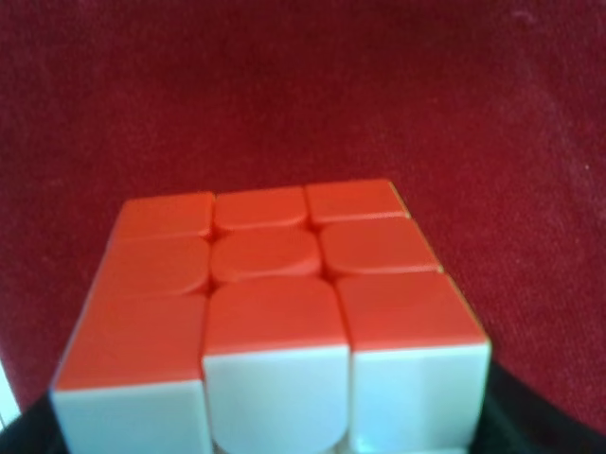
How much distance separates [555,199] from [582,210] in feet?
0.047

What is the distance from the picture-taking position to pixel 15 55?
25.3 centimetres

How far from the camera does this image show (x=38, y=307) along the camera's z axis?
10.13 inches

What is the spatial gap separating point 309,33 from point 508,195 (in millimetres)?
117

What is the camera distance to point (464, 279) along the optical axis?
269 mm

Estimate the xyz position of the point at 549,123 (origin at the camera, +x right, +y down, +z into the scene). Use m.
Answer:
(0.111, -0.053, 0.270)

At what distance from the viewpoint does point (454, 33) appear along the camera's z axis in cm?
26.6

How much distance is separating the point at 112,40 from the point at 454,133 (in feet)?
0.516

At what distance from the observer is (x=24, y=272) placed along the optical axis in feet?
0.841

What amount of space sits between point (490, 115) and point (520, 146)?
0.78 inches

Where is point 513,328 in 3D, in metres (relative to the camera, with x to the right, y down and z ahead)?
(0.095, 0.041, 0.271)

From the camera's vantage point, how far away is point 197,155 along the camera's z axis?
0.259 metres

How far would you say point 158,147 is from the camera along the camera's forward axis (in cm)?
25.8

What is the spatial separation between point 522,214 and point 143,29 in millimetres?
189

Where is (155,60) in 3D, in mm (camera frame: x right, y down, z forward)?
(-67, -79, 257)

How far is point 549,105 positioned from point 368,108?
0.275ft

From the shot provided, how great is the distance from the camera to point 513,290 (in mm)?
271

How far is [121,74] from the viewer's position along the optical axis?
256 millimetres
